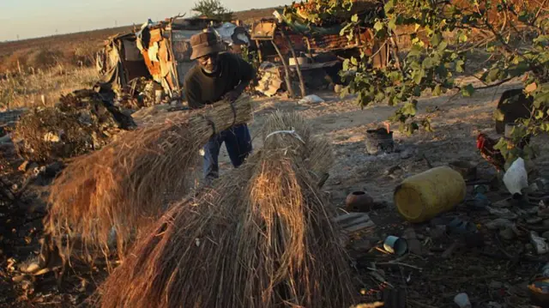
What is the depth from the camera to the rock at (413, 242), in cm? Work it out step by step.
Edge pixels: (406, 229), (419, 254)
Actual size parallel to the image plane ≈ 24.9 cm
Apparent size = √((419 - 406)² + (254 - 229)²) = 28 px
Focal length ≈ 450 px
Depth = focal length · actual size / apparent size = 450 · 24.9 / 28 = 400.2 cm
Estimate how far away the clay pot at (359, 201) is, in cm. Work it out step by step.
Edge pixels: (345, 201), (373, 201)
Actual size parallel to the image plane ≈ 30.8 cm
Apparent size = 373 - 345 = 28 px
Depth = focal length · actual size / apparent size = 450 · 30.8 / 28 = 495.0 cm
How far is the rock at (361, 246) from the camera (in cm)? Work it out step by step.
Edge pixels: (351, 245), (372, 246)
Actual size parallel to the image plane ≈ 19.0 cm
Apparent size = √((372 - 351)² + (246 - 245)²) = 21 px
Depth = focal length · actual size / apparent size = 450 · 19.0 / 21 = 407.1 cm
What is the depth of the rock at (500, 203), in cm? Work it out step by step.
Edge pixels: (491, 205), (513, 200)
Actual size parallel to the image plane ≈ 23.2 cm
Apparent size = √((513 - 491)² + (205 - 200)²) = 23 px
Depth = focal length · actual size / apparent size = 450 · 23.2 / 23 = 453.9 cm
